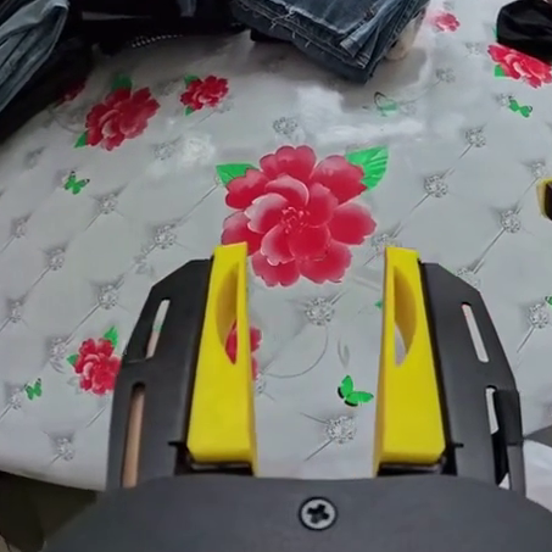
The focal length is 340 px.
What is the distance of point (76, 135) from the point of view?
1.681ft

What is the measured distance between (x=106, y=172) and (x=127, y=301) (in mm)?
206

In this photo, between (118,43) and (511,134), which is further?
(118,43)

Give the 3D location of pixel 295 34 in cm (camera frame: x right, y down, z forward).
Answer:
(1.8, -35.6, 43.2)

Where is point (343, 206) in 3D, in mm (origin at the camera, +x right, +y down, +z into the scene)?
(82, -86, 414)

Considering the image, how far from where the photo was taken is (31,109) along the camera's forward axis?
0.529 metres

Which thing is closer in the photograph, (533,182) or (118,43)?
(533,182)

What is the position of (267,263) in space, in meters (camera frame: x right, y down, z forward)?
(-0.011, -0.015, 0.412)

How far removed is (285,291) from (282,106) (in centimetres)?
27.2

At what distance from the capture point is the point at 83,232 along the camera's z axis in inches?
18.25

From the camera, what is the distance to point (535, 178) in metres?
0.388

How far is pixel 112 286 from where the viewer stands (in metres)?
0.437

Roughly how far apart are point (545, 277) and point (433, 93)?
32.0 centimetres

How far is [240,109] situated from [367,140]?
195 mm

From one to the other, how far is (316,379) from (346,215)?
0.653 ft

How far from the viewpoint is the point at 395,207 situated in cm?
40.4

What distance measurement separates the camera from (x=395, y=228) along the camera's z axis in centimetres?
39.8

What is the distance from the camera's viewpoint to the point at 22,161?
20.51 inches

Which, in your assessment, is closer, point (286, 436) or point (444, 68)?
point (286, 436)

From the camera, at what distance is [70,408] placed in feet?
1.331

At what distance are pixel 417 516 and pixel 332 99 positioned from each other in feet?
1.677
